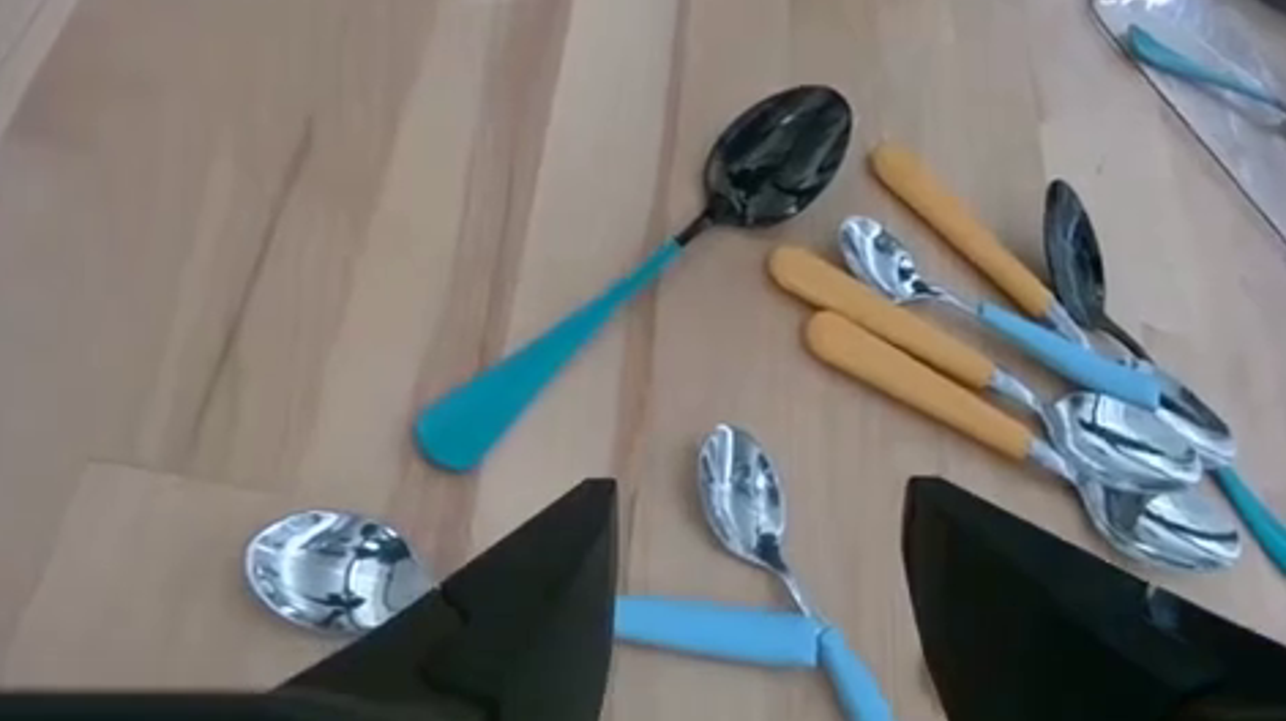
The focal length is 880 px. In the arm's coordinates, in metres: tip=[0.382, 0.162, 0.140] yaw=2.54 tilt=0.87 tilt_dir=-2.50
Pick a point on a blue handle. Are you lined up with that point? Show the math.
Blue handle: pixel (708, 629)
Where the gripper would land if lowered vertically: (513, 655)
Error right in the picture ~ 0.054 m
Error up in the picture ~ 0.009 m
Picture right, in the arm's axes = (cos(yaw), sin(yaw)) = (cos(2.54), sin(2.54)) = (-0.824, 0.566)
Picture up, in the arm's axes = (-sin(yaw), cos(yaw)) = (-0.566, -0.824)
Move = error right * picture right + error up * picture up = 0.054 * (-0.824, 0.566) + 0.009 * (-0.566, -0.824) = (-0.050, 0.023) m
New position = tip + move = (0.382, 0.162) + (-0.050, 0.023) = (0.332, 0.185) m
Length of the move = sqrt((-0.050)**2 + 0.023**2) = 0.055 m
Lined up (within 0.02 m)? 0.055 >= 0.02, so no
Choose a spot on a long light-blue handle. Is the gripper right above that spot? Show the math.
Long light-blue handle: pixel (1079, 364)
Where the gripper would land if lowered vertically: (513, 655)
Error right in the picture ~ 0.221 m
Error up in the picture ~ 0.124 m
Picture right, in the arm's axes = (cos(yaw), sin(yaw)) = (cos(2.54), sin(2.54)) = (-0.824, 0.566)
Picture up, in the arm's axes = (-sin(yaw), cos(yaw)) = (-0.566, -0.824)
Move = error right * picture right + error up * picture up = 0.221 * (-0.824, 0.566) + 0.124 * (-0.566, -0.824) = (-0.252, 0.023) m
New position = tip + move = (0.382, 0.162) + (-0.252, 0.023) = (0.130, 0.185) m
Length of the move = sqrt((-0.252)**2 + 0.023**2) = 0.253 m
Lined up (within 0.02 m)? 0.253 >= 0.02, so no
